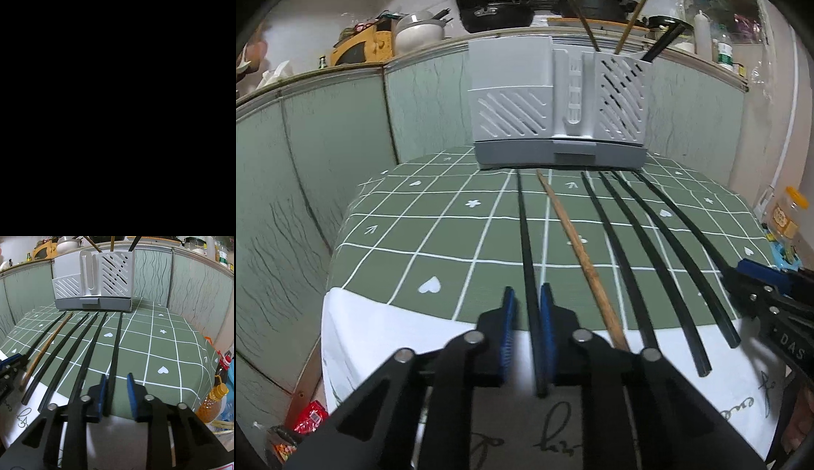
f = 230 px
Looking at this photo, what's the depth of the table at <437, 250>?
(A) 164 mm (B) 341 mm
(A)
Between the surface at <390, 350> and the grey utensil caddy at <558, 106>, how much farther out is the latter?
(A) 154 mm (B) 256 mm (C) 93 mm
(A)
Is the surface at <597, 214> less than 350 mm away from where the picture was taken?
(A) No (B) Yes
(B)
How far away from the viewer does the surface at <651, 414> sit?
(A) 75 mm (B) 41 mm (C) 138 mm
(B)
